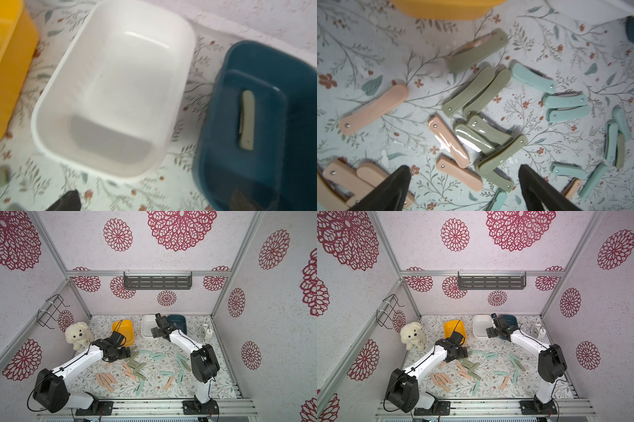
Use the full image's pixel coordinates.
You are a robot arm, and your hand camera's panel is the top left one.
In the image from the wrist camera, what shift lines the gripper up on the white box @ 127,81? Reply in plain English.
The lateral and vertical move bringing the gripper in line with the white box @ 127,81 is 52 millimeters to the left and 4 millimeters up.
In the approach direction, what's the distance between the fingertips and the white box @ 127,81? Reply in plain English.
The gripper's remaining advance to be level with the white box @ 127,81 is 208 millimeters.
